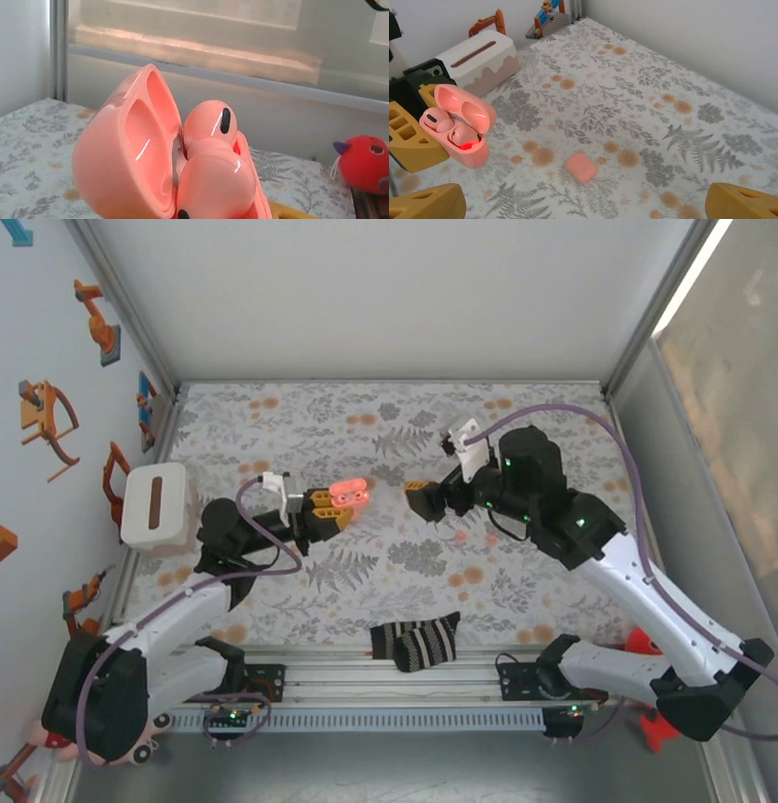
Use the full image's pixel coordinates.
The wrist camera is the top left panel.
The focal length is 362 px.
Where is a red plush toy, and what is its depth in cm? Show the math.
Position in the image: (373, 163)
Opposite edges: (357, 189), (374, 136)
Span in the image = √((374 − 357)² + (189 − 136)²) = 56 px
Real span ≈ 9.7 cm
Depth = focal length × real span / span in the image = 362 × 9.7 / 56 = 62.7 cm
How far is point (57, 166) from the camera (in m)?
0.599
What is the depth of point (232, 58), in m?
0.836
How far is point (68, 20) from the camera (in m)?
0.893
